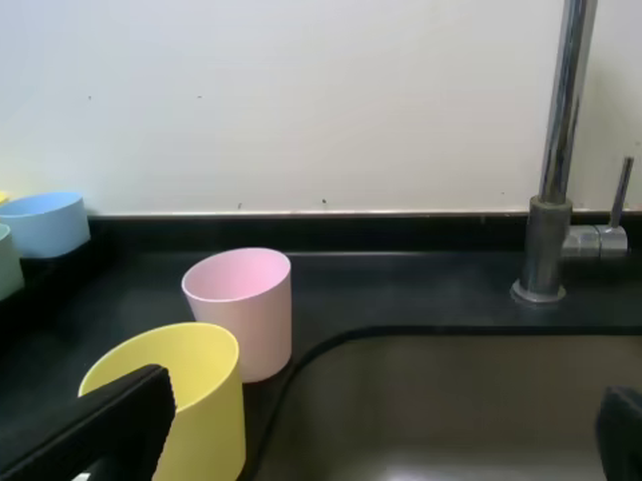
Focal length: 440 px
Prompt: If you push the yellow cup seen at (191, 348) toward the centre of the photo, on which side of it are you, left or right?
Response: Left.

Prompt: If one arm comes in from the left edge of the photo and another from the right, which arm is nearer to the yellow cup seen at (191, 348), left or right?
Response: Left.

